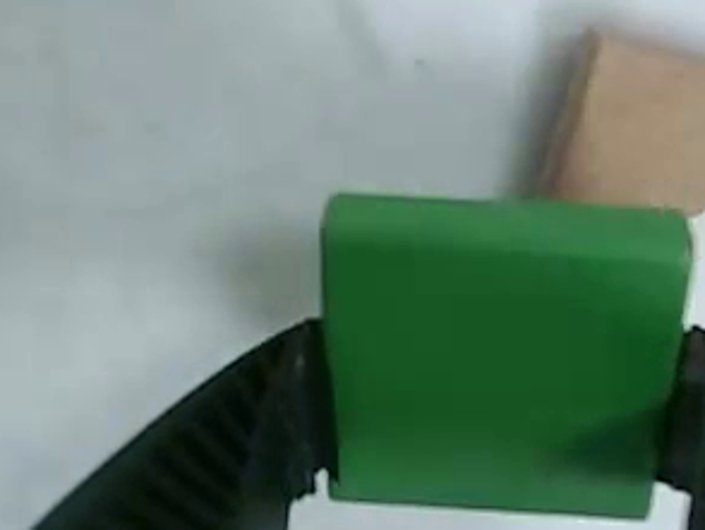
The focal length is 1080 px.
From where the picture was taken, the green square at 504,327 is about 112 millimetres away.
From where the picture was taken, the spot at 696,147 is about 121 millimetres away.
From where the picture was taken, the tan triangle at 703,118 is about 120 millimetres away.
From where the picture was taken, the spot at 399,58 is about 128 millimetres away.
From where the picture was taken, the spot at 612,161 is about 123 millimetres away.
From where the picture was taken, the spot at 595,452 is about 118 millimetres away.
